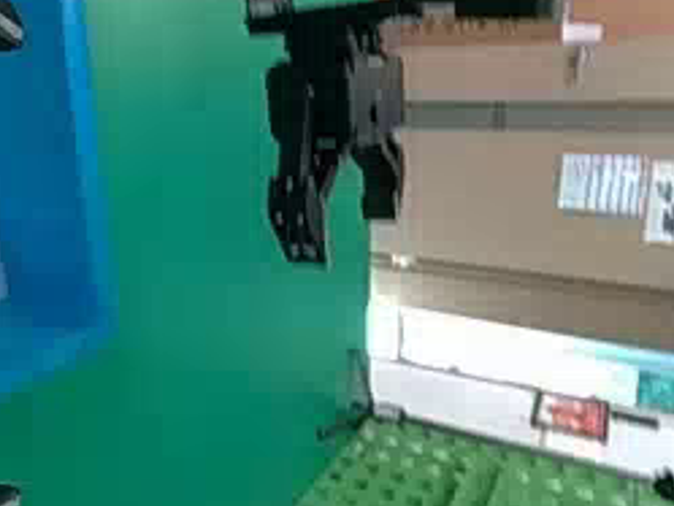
### Tell me the distance between the camera and the spot at pixel (545, 491).
[a] 0.99 meters
[b] 3.17 meters
[c] 1.77 meters
[d] 0.55 meters
a

### Tell me the distance between the camera and the spot at pixel (537, 282).
[a] 2.39 meters
[b] 3.86 meters
a

### Tell me the distance between the camera and the spot at pixel (558, 155).
[a] 2.30 meters
[b] 3.88 meters
a

### Tell me the distance between the camera and the spot at pixel (599, 437).
[a] 0.71 meters
[b] 0.38 meters
[c] 1.34 meters
[d] 0.20 meters
c

